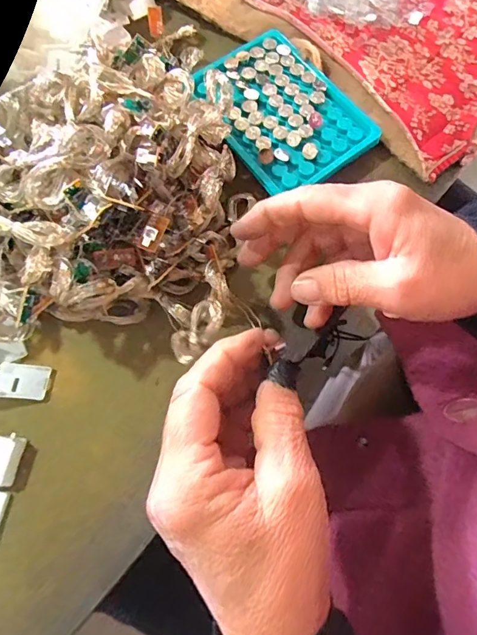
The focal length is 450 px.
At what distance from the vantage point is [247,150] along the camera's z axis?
30.8cm

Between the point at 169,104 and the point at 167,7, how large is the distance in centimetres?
17.2

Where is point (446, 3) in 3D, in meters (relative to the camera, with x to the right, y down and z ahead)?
(0.181, -0.273, 0.329)

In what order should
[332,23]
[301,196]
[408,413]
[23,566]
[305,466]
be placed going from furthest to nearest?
[408,413] > [332,23] > [23,566] > [301,196] > [305,466]

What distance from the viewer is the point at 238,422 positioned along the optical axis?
0.888ft

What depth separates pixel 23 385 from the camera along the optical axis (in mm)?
303

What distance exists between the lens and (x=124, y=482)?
0.292 metres

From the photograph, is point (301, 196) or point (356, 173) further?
point (356, 173)

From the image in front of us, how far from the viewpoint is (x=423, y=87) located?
31.6cm

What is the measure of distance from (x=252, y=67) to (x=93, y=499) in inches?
12.13

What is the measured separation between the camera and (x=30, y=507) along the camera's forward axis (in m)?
0.297

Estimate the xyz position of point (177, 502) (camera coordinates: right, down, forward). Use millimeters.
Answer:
(-22, 71, 201)

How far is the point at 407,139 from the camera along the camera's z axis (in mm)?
305

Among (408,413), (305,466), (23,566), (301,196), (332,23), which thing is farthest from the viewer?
(408,413)

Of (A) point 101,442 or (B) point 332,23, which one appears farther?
(B) point 332,23

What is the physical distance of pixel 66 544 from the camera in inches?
11.45

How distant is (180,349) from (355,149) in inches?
7.17

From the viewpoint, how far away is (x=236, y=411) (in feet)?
0.893

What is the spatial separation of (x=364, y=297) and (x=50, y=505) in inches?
8.45

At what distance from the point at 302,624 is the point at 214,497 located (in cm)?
5.9

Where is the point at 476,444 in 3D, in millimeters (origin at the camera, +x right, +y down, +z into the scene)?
(145, 75, 273)

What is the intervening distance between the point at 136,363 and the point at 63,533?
0.315ft

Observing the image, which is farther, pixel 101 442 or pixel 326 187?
pixel 101 442
